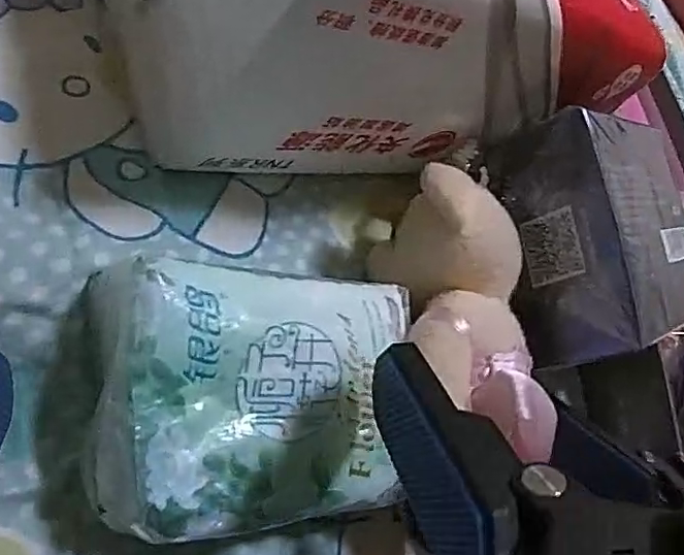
In this photo, of point 353,72 and point 499,474, the one closer to the camera is point 499,474.
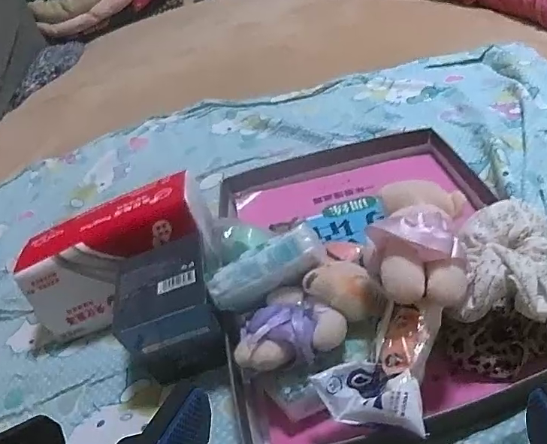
In this photo, of point 19,80 and point 35,294, the one closer to the camera is point 35,294.
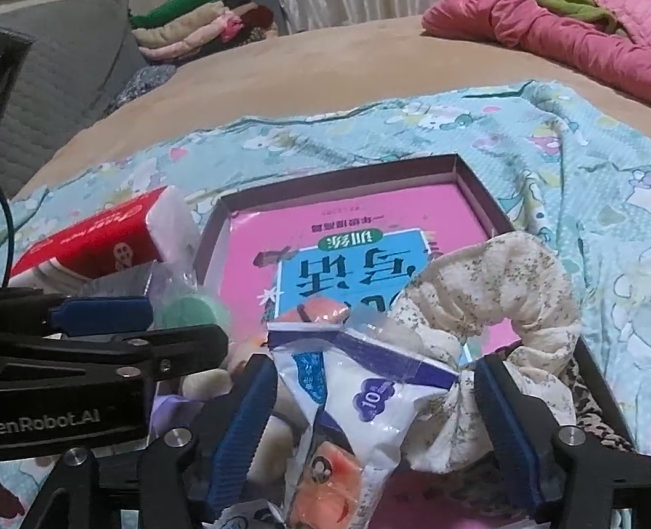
In this photo, of point 411,136 and point 591,291, the one closer to the camera is point 591,291.
